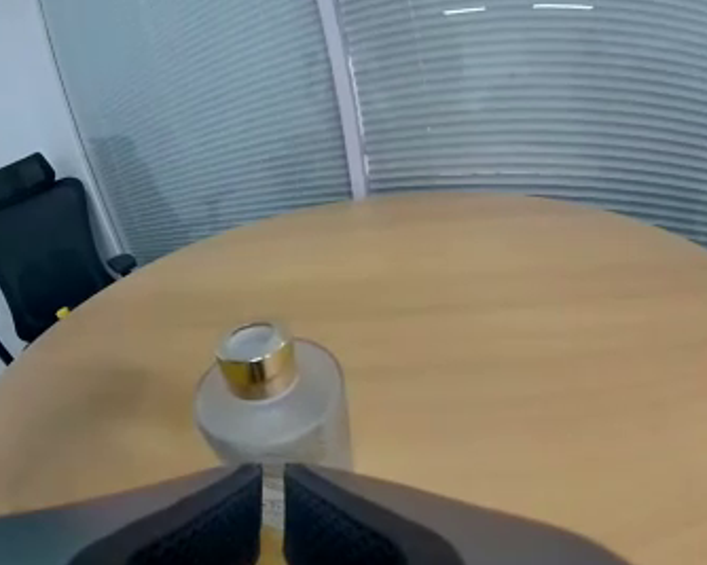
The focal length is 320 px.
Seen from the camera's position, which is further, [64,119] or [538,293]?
[64,119]

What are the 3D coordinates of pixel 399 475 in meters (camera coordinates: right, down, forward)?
(0.030, 0.106, 0.165)

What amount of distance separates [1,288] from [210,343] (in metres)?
1.297

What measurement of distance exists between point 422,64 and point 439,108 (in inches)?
3.92

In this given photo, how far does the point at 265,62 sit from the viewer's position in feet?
2.276

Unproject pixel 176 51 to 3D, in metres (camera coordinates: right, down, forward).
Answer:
(-0.454, -0.671, 0.709)

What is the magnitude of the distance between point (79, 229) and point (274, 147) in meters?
0.903

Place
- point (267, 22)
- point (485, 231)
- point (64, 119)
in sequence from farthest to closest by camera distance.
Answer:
1. point (64, 119)
2. point (267, 22)
3. point (485, 231)

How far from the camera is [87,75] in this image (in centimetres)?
78.5

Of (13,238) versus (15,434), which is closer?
(15,434)

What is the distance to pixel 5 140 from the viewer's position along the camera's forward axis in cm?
76.6

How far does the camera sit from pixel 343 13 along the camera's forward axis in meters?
0.609

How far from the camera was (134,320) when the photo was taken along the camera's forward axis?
1.095ft

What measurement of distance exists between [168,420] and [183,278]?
0.979 feet

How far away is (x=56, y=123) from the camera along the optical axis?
2.915 feet

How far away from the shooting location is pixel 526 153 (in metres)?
0.661

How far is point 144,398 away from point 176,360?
5.2 cm

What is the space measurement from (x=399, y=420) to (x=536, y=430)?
8.8 cm

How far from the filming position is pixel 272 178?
0.847 m

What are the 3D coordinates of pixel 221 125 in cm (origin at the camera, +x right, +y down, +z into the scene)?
(-34.9, -45.0, 80.1)

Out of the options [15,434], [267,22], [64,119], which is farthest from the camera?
[64,119]

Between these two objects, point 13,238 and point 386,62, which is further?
point 13,238

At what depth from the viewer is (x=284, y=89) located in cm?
72.0
